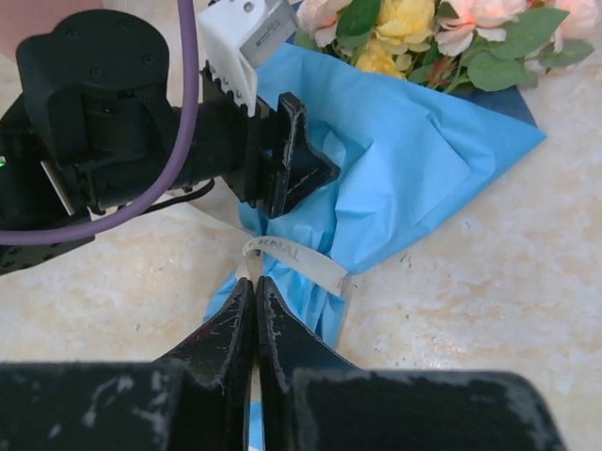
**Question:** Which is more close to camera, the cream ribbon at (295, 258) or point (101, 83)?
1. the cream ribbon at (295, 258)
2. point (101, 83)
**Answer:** 2

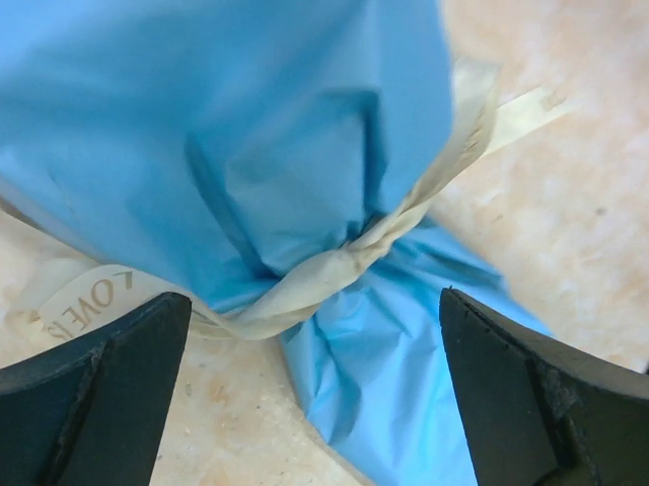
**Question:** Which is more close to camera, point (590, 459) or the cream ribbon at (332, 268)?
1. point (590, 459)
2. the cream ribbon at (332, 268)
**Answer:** 1

